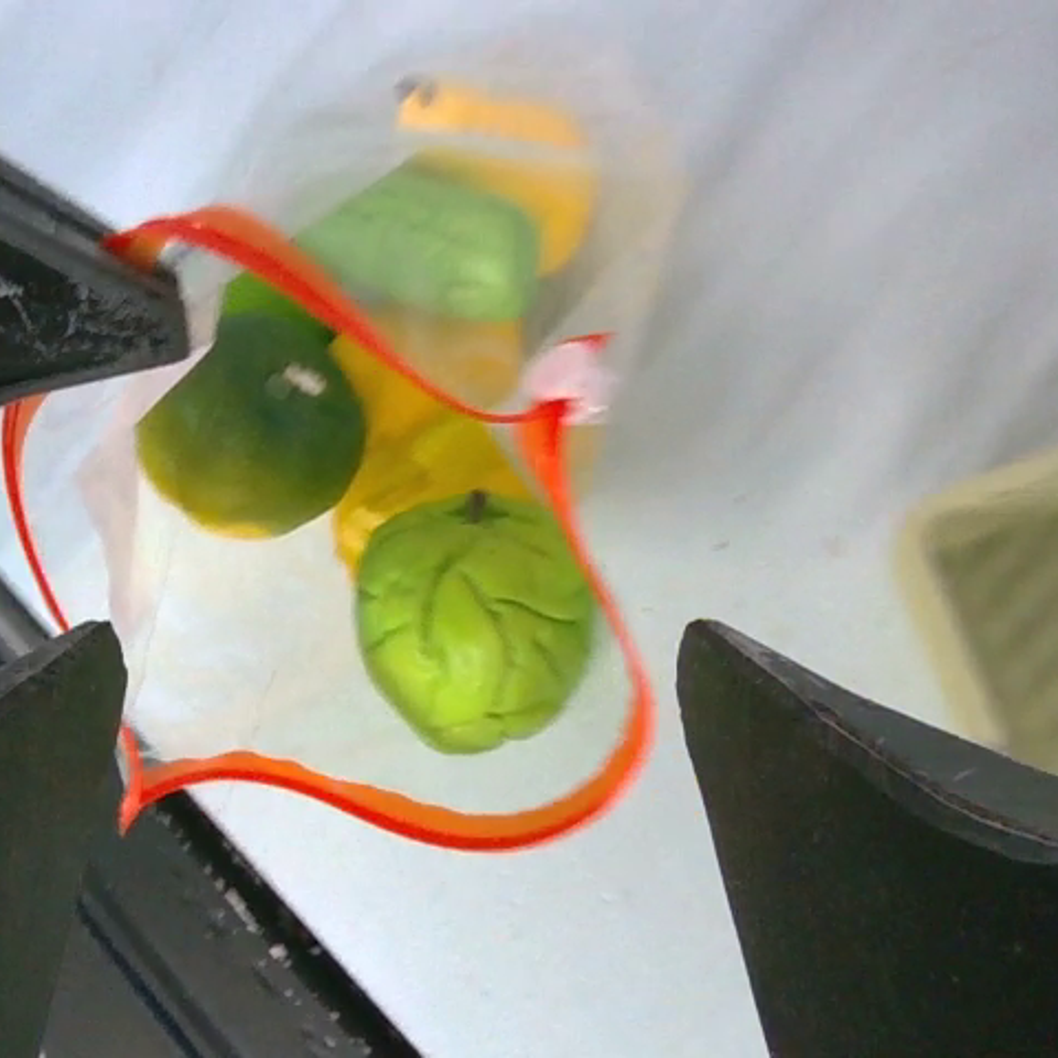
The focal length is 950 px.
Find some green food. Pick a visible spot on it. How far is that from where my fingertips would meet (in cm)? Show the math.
Where the fingertips would meet: at (398, 642), depth ≈ 14.9 cm
Green food: at (474, 605), depth ≈ 24.9 cm
Forward = object depth − fingertip depth = 24.9 − 14.9 = 10.0 cm
Right of the fingertips ≈ 2.0 cm
Down from the fingertips ≈ 0.2 cm
Total distance = √(forward² + right² + down²) = √(10.0² + 2.0² + 0.2²) = 10.2 cm
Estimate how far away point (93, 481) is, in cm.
44.7
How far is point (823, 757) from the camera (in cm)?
9.9
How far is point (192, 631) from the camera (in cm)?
41.8
